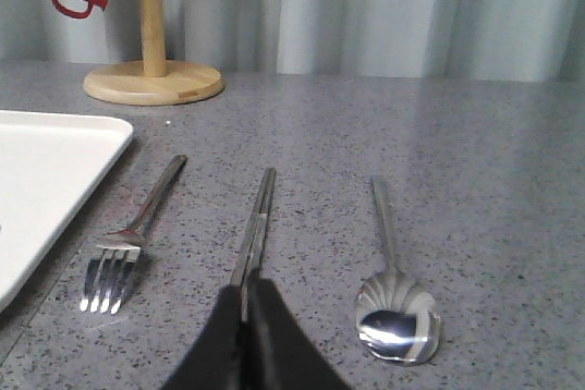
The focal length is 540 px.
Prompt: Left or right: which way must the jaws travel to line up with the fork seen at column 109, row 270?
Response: left

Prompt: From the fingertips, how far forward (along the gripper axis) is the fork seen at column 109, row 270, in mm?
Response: 138

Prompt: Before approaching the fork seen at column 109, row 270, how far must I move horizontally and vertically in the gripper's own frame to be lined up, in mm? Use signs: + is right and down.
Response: (-69, 69)

